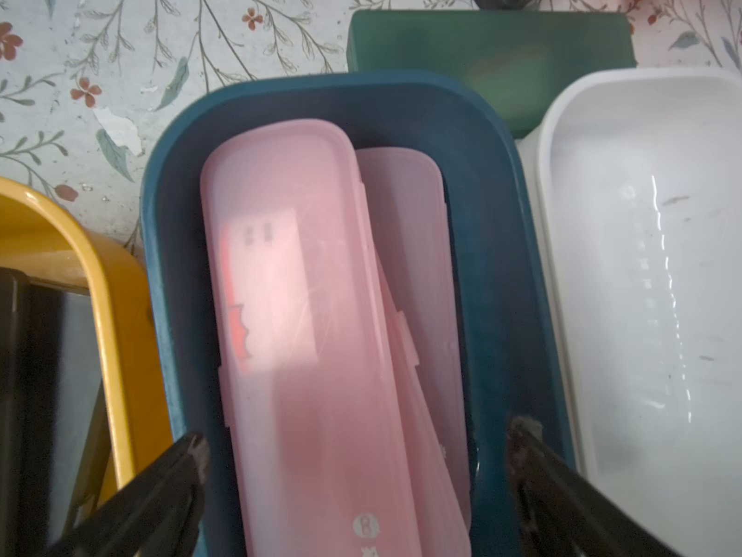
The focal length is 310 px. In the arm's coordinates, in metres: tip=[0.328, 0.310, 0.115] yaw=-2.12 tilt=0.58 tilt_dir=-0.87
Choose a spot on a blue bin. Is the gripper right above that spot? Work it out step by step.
Blue bin: pixel (418, 111)
Spot straight below the gripper: (341, 408)
Offset right in the image ≈ 0.039 m
Offset up in the image ≈ 0.132 m
Image right, in the arm's axes = (cos(yaw), sin(yaw)) = (cos(-2.12), sin(-2.12)) = (-0.522, -0.853)
Image up, in the arm's axes = (-sin(yaw), cos(yaw)) = (0.853, -0.522)
Move = offset right × image right + offset up × image up = 0.039 × (-0.522, -0.853) + 0.132 × (0.853, -0.522) = (0.092, -0.102) m
New position = tip + move = (0.328, 0.310) + (0.092, -0.102) = (0.420, 0.208) m
Length of the move = √(0.092² + (-0.102)²) = 0.137 m
Lined up (within 0.02 m)? 0.137 ≥ 0.02, so no
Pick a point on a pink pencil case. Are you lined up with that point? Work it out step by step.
Pink pencil case: pixel (307, 379)
Spot straight below the gripper: (341, 408)
Offset right in the image ≈ -0.015 m
Offset up in the image ≈ 0.011 m
Image right, in the arm's axes = (cos(yaw), sin(yaw)) = (cos(-2.12), sin(-2.12)) = (-0.522, -0.853)
Image up, in the arm's axes = (-sin(yaw), cos(yaw)) = (0.853, -0.522)
Move = offset right × image right + offset up × image up = -0.015 × (-0.522, -0.853) + 0.011 × (0.853, -0.522) = (0.017, 0.007) m
New position = tip + move = (0.328, 0.310) + (0.017, 0.007) = (0.345, 0.317) m
Length of the move = √(0.017² + 0.007²) = 0.018 m
Lined up (within 0.02 m)? 0.018 < 0.02, so yes
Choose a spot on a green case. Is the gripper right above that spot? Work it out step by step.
Green case: pixel (517, 55)
Spot straight below the gripper: (341, 408)
Offset right in the image ≈ 0.124 m
Offset up in the image ≈ 0.198 m
Image right, in the arm's axes = (cos(yaw), sin(yaw)) = (cos(-2.12), sin(-2.12)) = (-0.522, -0.853)
Image up, in the arm's axes = (-sin(yaw), cos(yaw)) = (0.853, -0.522)
Move = offset right × image right + offset up × image up = 0.124 × (-0.522, -0.853) + 0.198 × (0.853, -0.522) = (0.104, -0.209) m
New position = tip + move = (0.328, 0.310) + (0.104, -0.209) = (0.432, 0.101) m
Length of the move = √(0.104² + (-0.209)²) = 0.233 m
Lined up (within 0.02 m)? 0.233 ≥ 0.02, so no
